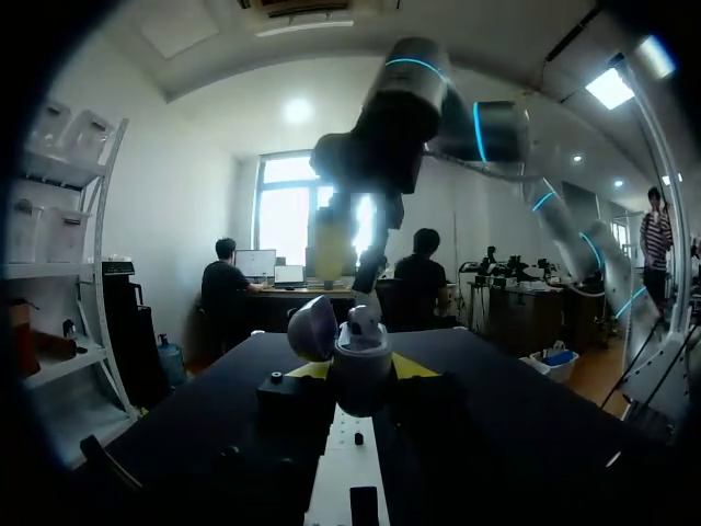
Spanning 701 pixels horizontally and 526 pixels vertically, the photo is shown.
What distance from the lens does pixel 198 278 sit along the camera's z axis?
202.9 cm

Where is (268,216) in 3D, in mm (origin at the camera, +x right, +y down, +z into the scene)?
(-1251, -702, 2905)

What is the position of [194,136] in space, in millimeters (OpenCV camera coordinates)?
(-1787, -1412, 1683)

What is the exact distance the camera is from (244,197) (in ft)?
9.25

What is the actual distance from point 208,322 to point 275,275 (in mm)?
880

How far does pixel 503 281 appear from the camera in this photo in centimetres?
174.6

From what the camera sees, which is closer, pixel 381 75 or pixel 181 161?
pixel 381 75

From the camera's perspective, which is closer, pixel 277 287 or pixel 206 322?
pixel 206 322

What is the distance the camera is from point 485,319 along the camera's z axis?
82.87 inches

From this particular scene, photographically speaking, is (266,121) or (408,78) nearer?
(408,78)

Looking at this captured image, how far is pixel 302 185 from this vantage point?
9.513 ft

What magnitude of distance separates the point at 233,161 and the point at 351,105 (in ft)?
5.87

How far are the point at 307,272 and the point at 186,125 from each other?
2134 mm

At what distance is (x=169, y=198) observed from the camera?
1510 millimetres

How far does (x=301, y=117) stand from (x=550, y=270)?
10.432 ft

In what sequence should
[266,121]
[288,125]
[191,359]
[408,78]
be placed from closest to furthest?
[408,78] → [191,359] → [266,121] → [288,125]

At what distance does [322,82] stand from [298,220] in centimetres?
178.1

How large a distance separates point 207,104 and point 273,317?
2.29 m

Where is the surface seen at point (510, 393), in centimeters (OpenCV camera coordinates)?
(24.3, 20.4, 27.4)

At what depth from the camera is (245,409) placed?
0.27 m

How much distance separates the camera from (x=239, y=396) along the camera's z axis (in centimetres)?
30.2

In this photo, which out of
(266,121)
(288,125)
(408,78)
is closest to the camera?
(408,78)

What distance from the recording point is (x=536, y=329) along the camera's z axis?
1.29 meters
